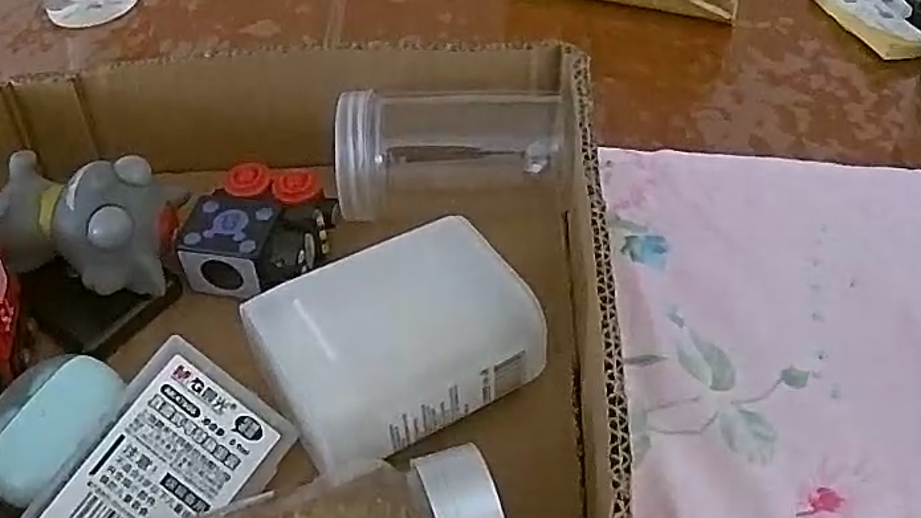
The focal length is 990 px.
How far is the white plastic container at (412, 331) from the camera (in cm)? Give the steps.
Physical size: about 8.7 cm
Opposite edges: (276, 397), (526, 285)
Size in the image = sqrt((526 - 276)^2 + (397 - 285)^2) = 274 px
Depth = focal length * physical size / size in the image = 990 * 8.7 / 274 = 31.4 cm
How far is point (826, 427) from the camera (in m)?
0.35
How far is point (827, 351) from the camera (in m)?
0.38
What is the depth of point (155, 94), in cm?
38.8
